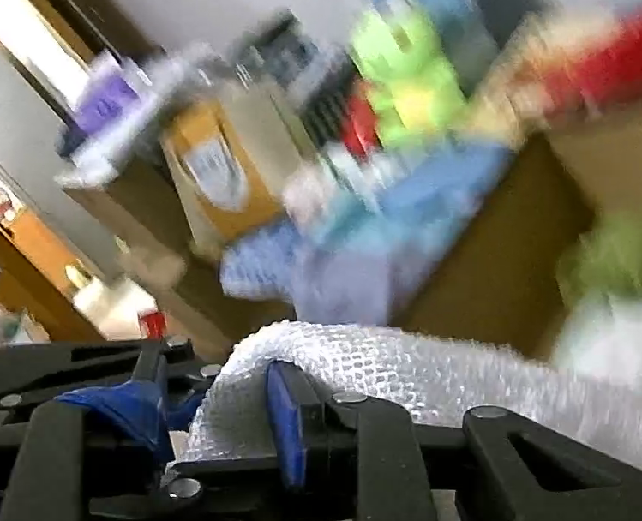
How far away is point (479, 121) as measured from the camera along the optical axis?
678 millimetres

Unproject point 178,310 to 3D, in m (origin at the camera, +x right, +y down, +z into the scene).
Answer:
(-0.302, 0.109, 1.341)

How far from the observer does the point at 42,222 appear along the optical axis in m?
3.633

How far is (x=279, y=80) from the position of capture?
0.950 m

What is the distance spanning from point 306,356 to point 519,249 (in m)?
0.307

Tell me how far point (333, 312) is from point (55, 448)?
2.007ft

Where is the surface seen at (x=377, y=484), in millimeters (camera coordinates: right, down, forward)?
(7, 26, 72)

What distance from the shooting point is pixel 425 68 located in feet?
2.351

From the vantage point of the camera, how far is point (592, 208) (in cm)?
42.9

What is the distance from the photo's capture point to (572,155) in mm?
406

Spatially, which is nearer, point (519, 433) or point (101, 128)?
point (519, 433)

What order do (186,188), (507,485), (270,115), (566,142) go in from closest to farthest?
(507,485) < (566,142) < (270,115) < (186,188)

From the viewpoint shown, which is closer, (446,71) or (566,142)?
(566,142)

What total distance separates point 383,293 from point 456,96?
262 mm

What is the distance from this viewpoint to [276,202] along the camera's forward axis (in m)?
0.878

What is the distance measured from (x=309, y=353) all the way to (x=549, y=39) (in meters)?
0.669

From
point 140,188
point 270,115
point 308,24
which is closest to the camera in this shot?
point 270,115

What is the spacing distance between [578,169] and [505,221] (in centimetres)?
7.3

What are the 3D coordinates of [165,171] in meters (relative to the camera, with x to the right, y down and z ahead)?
(-0.264, -0.151, 1.054)

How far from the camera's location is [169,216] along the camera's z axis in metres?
1.126

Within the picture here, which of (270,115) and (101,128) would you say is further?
(101,128)

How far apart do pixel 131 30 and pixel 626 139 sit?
1877 millimetres

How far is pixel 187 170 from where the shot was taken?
907 millimetres
